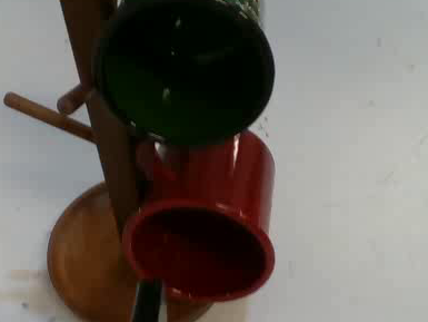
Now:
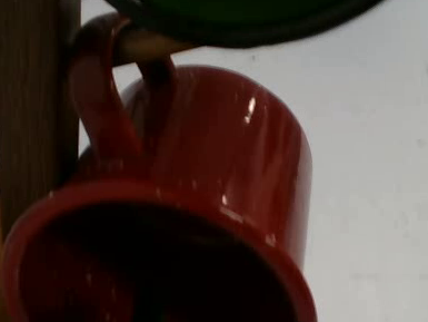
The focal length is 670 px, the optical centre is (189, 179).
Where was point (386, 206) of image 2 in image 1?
[347, 155]
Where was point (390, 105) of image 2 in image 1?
[351, 78]
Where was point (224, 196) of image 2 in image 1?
[217, 195]
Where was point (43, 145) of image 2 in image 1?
[130, 181]
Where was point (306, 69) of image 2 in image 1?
[290, 62]
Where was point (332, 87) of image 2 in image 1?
[309, 72]
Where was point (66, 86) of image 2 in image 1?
[135, 153]
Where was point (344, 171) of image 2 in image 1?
[319, 135]
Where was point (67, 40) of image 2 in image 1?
[132, 134]
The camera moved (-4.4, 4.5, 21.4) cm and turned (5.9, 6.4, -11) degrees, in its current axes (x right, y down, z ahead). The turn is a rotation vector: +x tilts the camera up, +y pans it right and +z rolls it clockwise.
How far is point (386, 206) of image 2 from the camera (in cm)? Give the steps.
Same point in image 1: (347, 155)
Lens distortion: small
Corrected for the turn = (347, 155) rotated by (-5.9, -6.4, 11) degrees = (266, 247)
Shift in x = 266 - 386 = -120 px
Pixels from centre = 266 - 189 = 77 px
Depth = (focal length · move right - pixels from centre · move ahead) / shift = (670 · (-4.4) - 77 · 21.4) / (-120) = (-2948 - 1647.8) / (-120) = -4595.8 / (-120) = 38.3 cm
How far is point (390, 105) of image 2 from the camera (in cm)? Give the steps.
Same point in image 1: (351, 78)
Lens distortion: small
Corrected for the turn = (351, 78) rotated by (-5.9, -6.4, 11) degrees = (282, 173)
Shift in x = 282 - 390 = -108 px
Pixels from centre = 282 - 189 = 93 px
Depth = (focal length · move right - pixels from centre · move ahead) / shift = (670 · (-4.4) - 93 · 21.4) / (-108) = (-2948 - 1990.2) / (-108) = -4938.2 / (-108) = 45.7 cm
